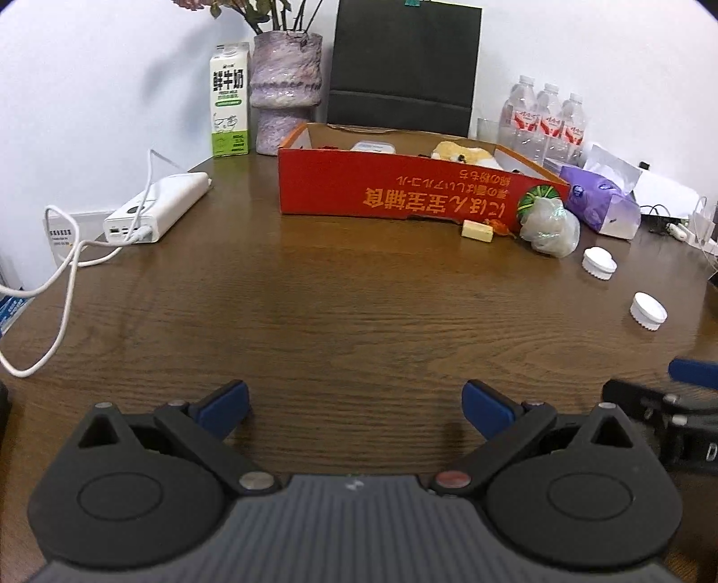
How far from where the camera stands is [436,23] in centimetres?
40.6

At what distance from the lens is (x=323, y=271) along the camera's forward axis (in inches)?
9.83

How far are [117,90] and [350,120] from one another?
0.601 meters

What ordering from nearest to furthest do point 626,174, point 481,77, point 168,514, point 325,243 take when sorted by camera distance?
point 168,514
point 325,243
point 626,174
point 481,77

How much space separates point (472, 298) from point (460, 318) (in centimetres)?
2.8

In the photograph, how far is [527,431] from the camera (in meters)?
0.076

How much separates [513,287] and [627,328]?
0.116 metres

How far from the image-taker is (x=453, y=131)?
0.514 meters

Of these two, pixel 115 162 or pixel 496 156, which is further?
pixel 115 162

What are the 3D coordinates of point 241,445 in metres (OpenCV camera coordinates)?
(-0.051, 0.064, 0.133)

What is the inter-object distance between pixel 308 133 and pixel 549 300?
404mm

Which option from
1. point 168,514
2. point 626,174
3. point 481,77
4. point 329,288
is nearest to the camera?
point 168,514

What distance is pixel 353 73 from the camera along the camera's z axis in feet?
1.546

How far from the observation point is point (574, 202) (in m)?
0.432

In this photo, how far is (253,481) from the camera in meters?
0.058

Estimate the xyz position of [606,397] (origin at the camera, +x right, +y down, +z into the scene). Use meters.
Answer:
(0.133, 0.052, 0.137)

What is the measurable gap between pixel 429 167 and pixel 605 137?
25.43 inches

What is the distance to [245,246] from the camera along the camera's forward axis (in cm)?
27.5

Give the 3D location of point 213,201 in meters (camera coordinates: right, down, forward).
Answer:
(-0.169, -0.118, 0.362)

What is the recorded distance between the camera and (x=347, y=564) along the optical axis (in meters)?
0.039

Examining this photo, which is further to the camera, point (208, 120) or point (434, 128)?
point (208, 120)

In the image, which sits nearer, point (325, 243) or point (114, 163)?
point (325, 243)

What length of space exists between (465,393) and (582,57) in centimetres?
80.2
